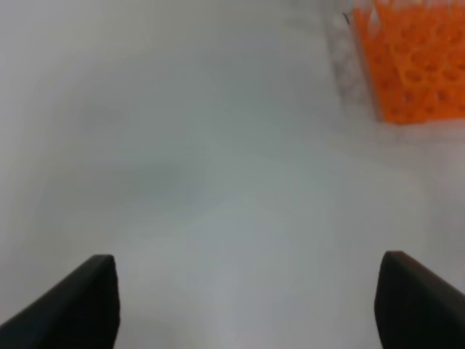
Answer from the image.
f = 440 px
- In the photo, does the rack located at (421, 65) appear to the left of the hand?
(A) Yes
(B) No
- (B)
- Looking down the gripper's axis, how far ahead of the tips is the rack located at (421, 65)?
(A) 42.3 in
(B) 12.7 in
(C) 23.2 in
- (B)
